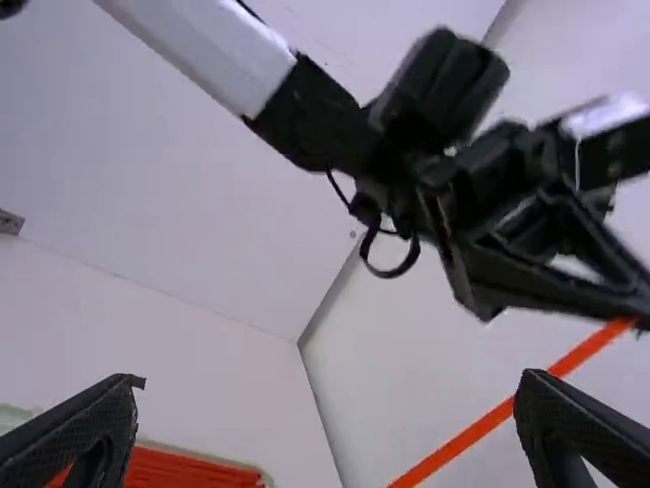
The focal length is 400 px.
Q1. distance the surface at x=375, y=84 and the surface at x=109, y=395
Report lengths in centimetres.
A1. roughly 82.8 centimetres

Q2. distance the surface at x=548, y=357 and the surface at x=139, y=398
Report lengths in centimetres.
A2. roughly 54.0 centimetres

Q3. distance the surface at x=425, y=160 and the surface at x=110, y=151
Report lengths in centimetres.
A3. roughly 67.5 centimetres

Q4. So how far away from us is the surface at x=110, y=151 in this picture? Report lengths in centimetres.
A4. roughly 73.3 centimetres

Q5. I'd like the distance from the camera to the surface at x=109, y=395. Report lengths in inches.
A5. roughly 3.3 inches

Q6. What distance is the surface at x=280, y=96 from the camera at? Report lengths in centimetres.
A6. roughly 24.2 centimetres

